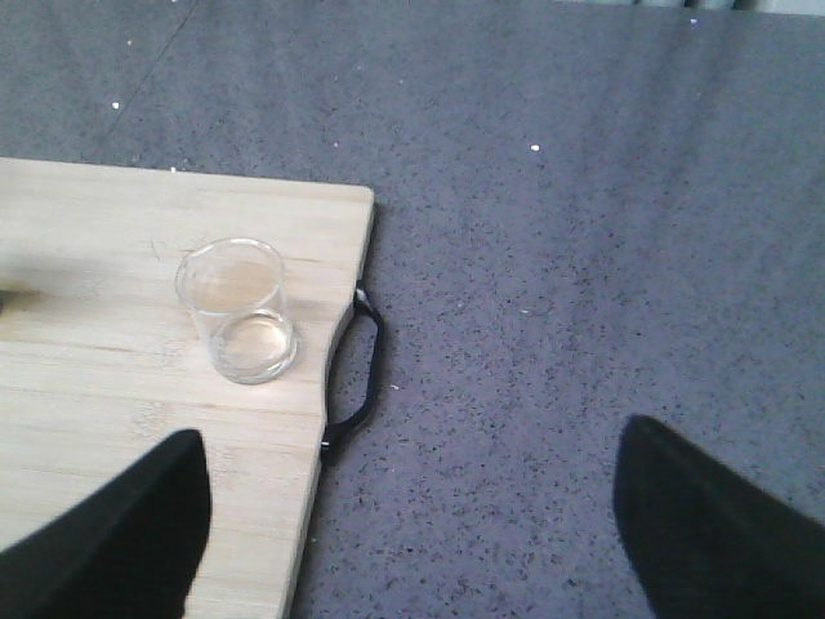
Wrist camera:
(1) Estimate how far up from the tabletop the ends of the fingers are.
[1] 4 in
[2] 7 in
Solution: 2
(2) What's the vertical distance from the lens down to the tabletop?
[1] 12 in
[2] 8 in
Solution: 1
